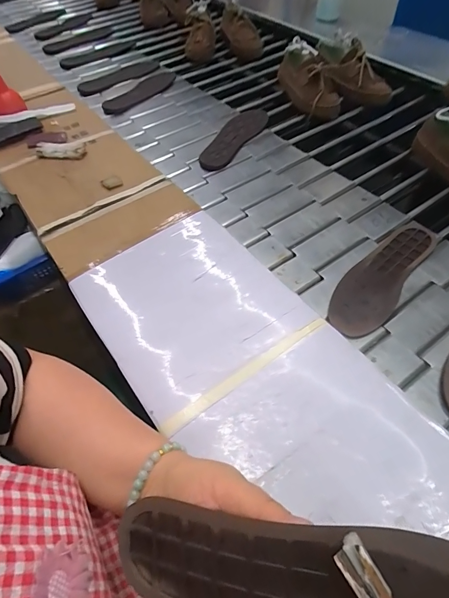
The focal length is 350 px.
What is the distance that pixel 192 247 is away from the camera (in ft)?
1.78

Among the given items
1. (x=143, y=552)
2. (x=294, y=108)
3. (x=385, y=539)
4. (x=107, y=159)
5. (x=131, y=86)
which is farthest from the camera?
(x=131, y=86)

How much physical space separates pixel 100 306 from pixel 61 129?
499 millimetres

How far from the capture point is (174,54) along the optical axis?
1.09 m

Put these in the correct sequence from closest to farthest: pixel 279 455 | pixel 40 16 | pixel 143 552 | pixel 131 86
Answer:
pixel 143 552, pixel 279 455, pixel 131 86, pixel 40 16

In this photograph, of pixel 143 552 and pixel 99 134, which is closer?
pixel 143 552

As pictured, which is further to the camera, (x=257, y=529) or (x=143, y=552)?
(x=143, y=552)

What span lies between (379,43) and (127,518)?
129.2 cm

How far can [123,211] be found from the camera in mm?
615

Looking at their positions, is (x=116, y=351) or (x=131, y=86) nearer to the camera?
(x=116, y=351)

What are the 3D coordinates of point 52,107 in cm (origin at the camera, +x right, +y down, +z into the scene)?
(-40.6, -45.2, 82.6)

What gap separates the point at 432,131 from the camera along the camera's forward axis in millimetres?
705

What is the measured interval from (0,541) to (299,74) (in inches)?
39.95

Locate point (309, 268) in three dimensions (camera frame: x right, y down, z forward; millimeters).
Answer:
(140, -50, 574)

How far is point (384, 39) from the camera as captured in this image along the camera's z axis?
39.83 inches

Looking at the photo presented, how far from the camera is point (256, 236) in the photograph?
62.0cm

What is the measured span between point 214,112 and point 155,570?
933mm

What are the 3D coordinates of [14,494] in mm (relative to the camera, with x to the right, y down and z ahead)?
(-119, 111, 199)

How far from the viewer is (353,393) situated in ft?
1.33

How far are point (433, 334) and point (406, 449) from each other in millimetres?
202

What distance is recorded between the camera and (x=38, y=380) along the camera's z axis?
1.064ft

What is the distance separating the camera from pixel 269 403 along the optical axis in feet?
1.30

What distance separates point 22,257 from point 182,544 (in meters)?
0.71
